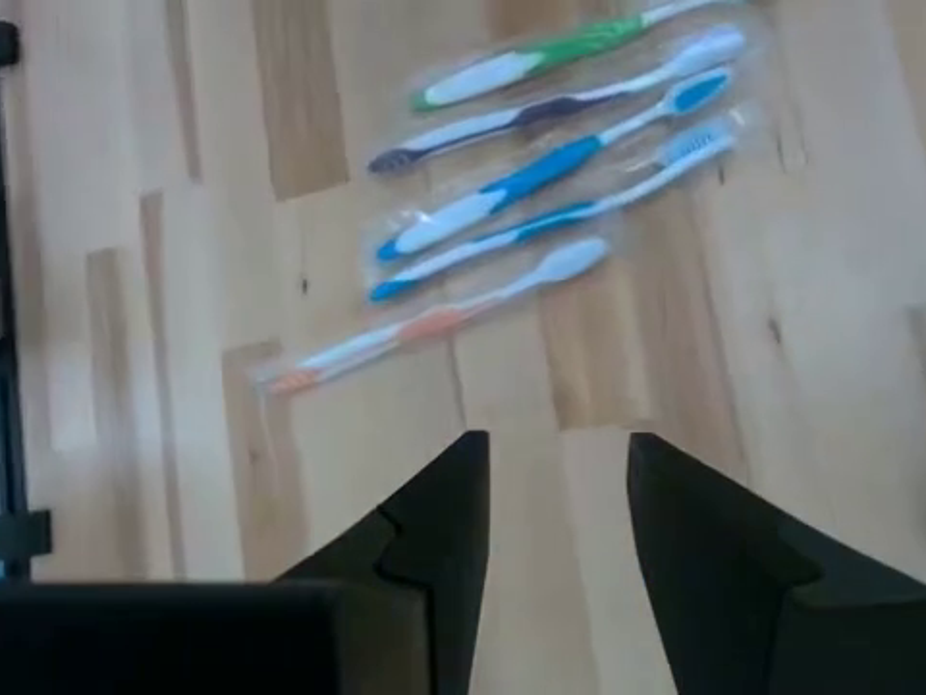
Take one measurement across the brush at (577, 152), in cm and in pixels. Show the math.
Physical span ≈ 18.4 cm
Endpoints: (377, 256), (732, 73)
Span in pixels = √((732 − 377)² + (256 − 73)²) = 399 px
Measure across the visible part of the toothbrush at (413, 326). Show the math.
Physical span ≈ 19.4 cm
Endpoints: (261, 387), (607, 249)
Span in pixels = √((607 − 261)² + (387 − 249)²) = 373 px
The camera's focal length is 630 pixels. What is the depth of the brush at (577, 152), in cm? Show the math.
Depth = focal length × physical span / span in pixels = 630 × 18.4 / 399 = 29.1 cm
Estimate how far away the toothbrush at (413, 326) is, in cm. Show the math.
Depth = focal length × physical span / span in pixels = 630 × 19.4 / 373 = 32.8 cm
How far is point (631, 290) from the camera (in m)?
0.292
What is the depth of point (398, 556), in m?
0.064
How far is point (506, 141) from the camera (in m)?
0.311
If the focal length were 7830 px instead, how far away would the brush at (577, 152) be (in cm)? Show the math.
Depth = focal length × physical span / span in pixels = 7830 × 18.4 / 399 = 361.1 cm
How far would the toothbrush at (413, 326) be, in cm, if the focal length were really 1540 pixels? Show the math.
Depth = focal length × physical span / span in pixels = 1540 × 19.4 / 373 = 80.1 cm
